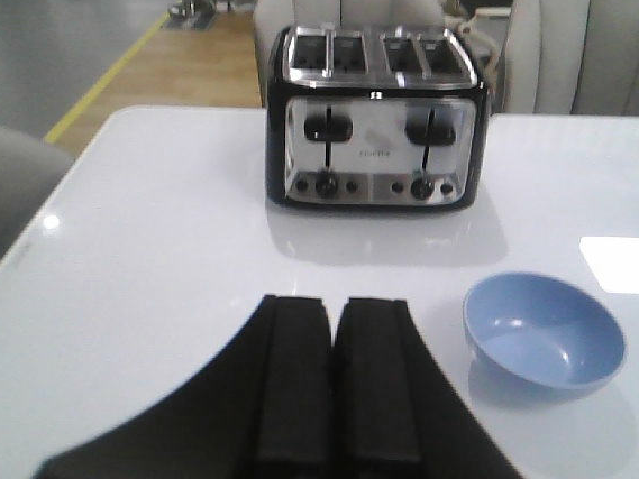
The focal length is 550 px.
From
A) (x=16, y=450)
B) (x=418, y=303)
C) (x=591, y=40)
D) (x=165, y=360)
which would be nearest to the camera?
(x=16, y=450)

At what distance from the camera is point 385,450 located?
0.074m

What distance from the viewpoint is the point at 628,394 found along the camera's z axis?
490 mm

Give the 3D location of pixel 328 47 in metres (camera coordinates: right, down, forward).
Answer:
(0.011, -0.244, 0.690)

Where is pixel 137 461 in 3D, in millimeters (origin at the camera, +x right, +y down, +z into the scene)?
(-21, 25, 65)

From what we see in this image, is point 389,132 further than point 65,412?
Yes

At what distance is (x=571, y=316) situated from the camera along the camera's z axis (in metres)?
0.522

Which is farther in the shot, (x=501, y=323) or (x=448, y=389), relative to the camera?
(x=501, y=323)

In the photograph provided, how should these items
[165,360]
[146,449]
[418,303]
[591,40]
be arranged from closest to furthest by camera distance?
[146,449]
[165,360]
[418,303]
[591,40]

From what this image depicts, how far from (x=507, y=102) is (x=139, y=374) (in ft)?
3.416

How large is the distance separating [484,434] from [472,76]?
1.959ft

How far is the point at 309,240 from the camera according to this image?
65.7cm

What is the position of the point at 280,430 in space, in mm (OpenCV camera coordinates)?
(-5, 26, 78)

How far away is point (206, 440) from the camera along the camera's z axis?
7.0 centimetres

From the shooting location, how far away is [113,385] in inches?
19.63

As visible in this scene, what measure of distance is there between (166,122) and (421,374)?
0.869m

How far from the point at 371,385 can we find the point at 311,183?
1.915 ft

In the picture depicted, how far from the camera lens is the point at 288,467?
7.4cm

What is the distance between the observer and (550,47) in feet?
4.176

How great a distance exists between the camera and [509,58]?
1.210 meters

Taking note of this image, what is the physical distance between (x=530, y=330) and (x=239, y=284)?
299 millimetres

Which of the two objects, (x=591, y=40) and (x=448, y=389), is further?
(x=591, y=40)

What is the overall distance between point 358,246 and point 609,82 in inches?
39.61
